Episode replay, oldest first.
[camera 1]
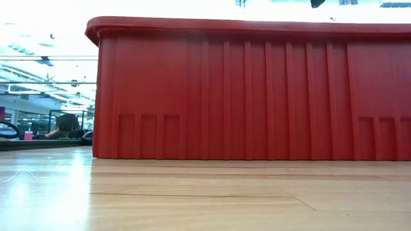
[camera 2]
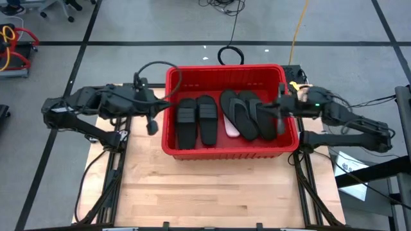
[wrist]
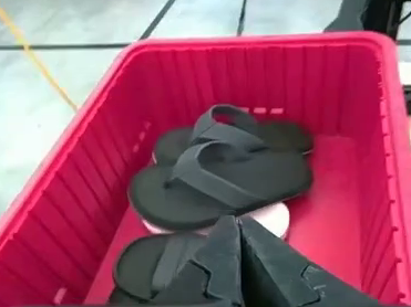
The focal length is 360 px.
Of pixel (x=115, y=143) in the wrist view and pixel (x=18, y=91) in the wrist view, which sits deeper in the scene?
pixel (x=18, y=91) in the wrist view
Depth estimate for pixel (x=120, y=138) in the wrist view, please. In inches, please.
23.6 in
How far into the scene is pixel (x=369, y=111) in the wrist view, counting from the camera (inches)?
22.6 in
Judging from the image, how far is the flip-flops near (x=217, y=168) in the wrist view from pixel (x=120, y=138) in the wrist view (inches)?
6.8 in
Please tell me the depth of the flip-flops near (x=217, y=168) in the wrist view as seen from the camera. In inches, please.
21.6 in
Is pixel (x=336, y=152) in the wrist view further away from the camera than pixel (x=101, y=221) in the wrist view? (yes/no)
yes
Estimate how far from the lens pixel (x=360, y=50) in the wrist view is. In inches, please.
21.8 in
